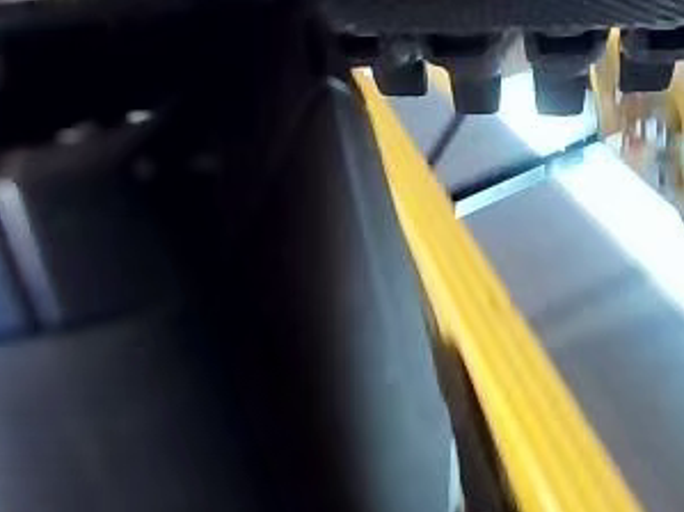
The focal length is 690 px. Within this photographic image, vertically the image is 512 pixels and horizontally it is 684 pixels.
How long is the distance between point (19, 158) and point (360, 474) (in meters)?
0.042

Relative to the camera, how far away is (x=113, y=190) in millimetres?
50

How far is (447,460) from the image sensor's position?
10.4cm

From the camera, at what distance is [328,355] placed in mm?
65

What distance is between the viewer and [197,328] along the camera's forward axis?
0.055 m

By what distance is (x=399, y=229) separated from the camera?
0.087 meters

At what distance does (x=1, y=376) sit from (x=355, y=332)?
0.029 m

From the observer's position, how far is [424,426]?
8.7 centimetres

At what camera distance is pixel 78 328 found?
0.052m

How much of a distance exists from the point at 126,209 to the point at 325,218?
1.9 cm

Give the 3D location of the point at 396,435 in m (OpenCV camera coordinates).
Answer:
(0.006, 0.019, 0.077)

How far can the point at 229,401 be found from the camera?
5.7 centimetres

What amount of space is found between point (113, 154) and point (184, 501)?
2.7cm

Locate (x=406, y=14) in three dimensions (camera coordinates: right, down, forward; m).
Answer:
(0.007, -0.028, 0.078)

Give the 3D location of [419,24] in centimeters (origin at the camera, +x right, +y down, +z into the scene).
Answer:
(0.9, -2.8, 8.1)

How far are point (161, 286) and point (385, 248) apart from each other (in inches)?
1.14

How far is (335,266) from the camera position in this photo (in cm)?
6.6
